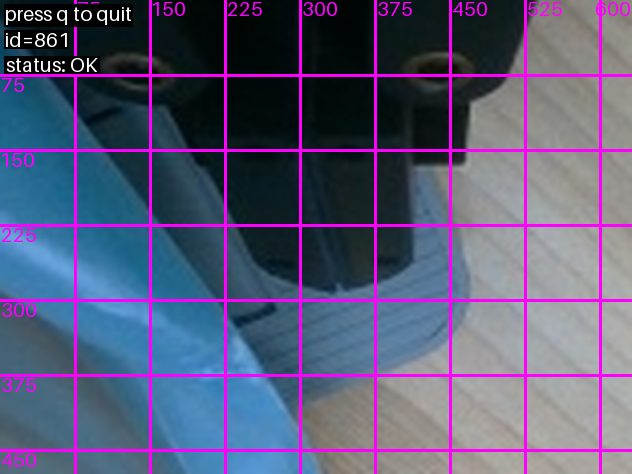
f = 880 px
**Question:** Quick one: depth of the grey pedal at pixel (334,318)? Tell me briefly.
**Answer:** Approximately 11.7 cm.

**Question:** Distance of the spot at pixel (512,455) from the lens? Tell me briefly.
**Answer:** Roughly 15.3 cm from the viewpoint.

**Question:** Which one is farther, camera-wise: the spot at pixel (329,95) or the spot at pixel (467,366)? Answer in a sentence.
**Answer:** The spot at pixel (467,366), it's more distant.

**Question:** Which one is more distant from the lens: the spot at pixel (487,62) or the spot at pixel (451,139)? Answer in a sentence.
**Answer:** The spot at pixel (451,139) is further.

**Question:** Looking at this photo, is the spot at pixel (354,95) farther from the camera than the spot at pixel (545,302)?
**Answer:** no

